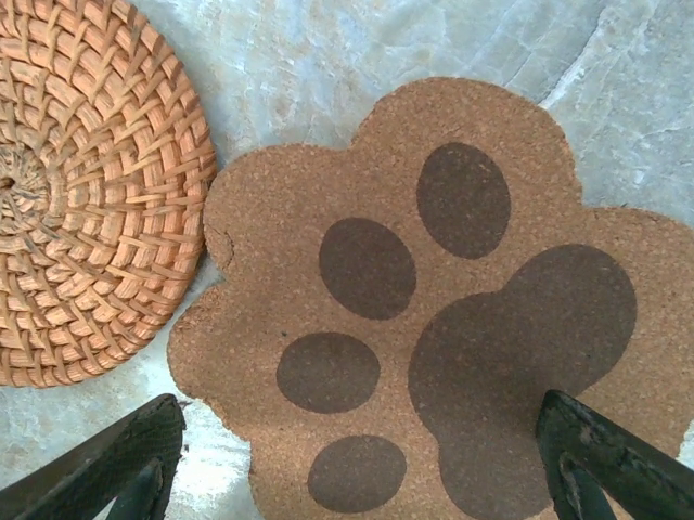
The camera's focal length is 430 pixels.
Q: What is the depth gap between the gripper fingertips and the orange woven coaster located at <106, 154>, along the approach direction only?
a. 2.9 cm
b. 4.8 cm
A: a.
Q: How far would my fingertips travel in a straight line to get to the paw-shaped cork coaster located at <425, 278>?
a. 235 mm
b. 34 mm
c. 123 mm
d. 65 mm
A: b.
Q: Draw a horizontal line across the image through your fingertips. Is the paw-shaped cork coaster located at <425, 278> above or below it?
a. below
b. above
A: b.
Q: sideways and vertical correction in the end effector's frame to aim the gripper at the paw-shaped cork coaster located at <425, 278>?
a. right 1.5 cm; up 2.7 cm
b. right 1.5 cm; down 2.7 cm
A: a.
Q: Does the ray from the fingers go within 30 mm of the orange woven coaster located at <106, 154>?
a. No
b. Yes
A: a.
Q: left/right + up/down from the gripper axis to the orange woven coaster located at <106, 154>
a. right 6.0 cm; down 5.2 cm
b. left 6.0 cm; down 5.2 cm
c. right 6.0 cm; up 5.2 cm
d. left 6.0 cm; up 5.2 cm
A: d.
